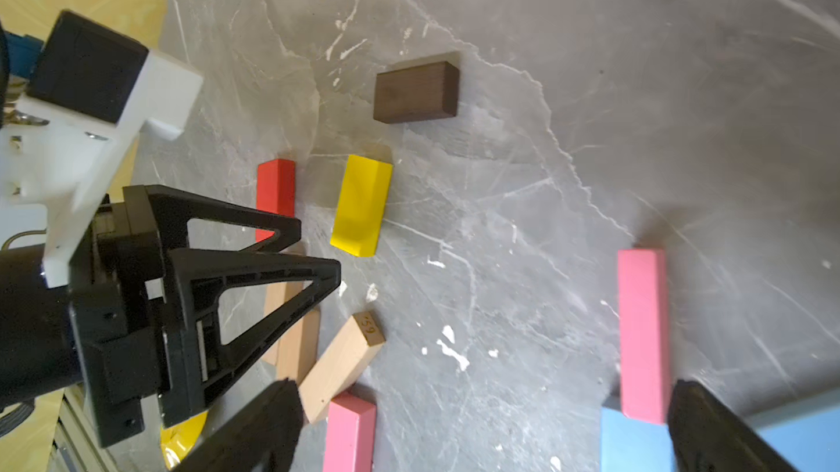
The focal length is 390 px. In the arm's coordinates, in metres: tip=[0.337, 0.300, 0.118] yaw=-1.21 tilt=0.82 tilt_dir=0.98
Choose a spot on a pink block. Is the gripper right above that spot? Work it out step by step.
Pink block: pixel (640, 334)
Where the gripper would land: (598, 330)
Gap right in the image ≈ 0.023 m
Gap up in the image ≈ 0.005 m
Image right, in the arm's axes = (cos(yaw), sin(yaw)) = (cos(-1.21), sin(-1.21)) = (0.353, -0.936)
Image up, in the arm's axes = (-sin(yaw), cos(yaw)) = (0.936, 0.353)
Move = gap right * image right + gap up * image up = 0.023 * (0.353, -0.936) + 0.005 * (0.936, 0.353) = (0.013, -0.020) m
Goal = tip + move = (0.337, 0.300) + (0.013, -0.020) = (0.350, 0.280) m
Length of the move = sqrt(0.013^2 + (-0.020)^2) = 0.024 m
Lined up (within 0.02 m)? 0.024 >= 0.02, so no
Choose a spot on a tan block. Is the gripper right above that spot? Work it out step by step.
Tan block: pixel (341, 364)
Where the gripper would land: (598, 330)
Gap right in the image ≈ -0.160 m
Gap up in the image ≈ -0.034 m
Image right, in the arm's axes = (cos(yaw), sin(yaw)) = (cos(-1.21), sin(-1.21)) = (0.353, -0.936)
Image up, in the arm's axes = (-sin(yaw), cos(yaw)) = (0.936, 0.353)
Move = gap right * image right + gap up * image up = -0.160 * (0.353, -0.936) + (-0.034) * (0.936, 0.353) = (-0.088, 0.138) m
Goal = tip + move = (0.337, 0.300) + (-0.088, 0.138) = (0.249, 0.438) m
Length of the move = sqrt((-0.088)^2 + 0.138^2) = 0.164 m
Lined up (within 0.02 m)? 0.164 >= 0.02, so no
